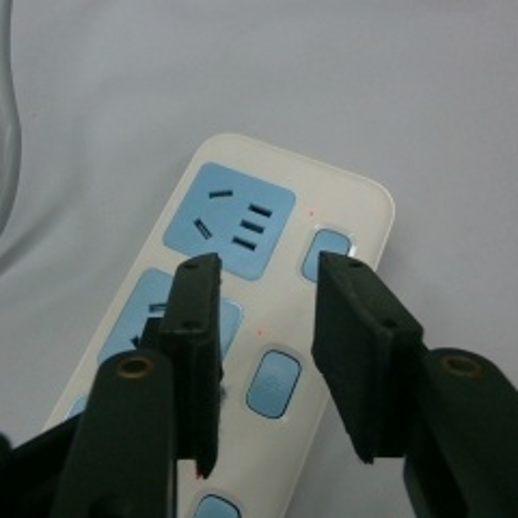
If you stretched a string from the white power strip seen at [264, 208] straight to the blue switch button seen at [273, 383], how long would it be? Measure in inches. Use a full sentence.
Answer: The estimated distance from the blue switch button seen at [273, 383] to the white power strip seen at [264, 208] is 2.2 in.
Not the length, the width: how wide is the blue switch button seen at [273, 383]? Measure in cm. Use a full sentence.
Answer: To fit around the blue switch button seen at [273, 383], the fingers should spread 1.1 cm.
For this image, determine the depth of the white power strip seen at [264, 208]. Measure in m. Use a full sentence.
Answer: From the viewpoint of this photo, the white power strip seen at [264, 208] is 0.152 m away.
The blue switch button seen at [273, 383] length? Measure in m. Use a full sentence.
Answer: The span of the blue switch button seen at [273, 383] along its longest direction is 0.017 m.
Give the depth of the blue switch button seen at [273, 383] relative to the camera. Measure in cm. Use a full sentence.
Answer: Looking through the camera, the blue switch button seen at [273, 383] is about 13.2 cm away.
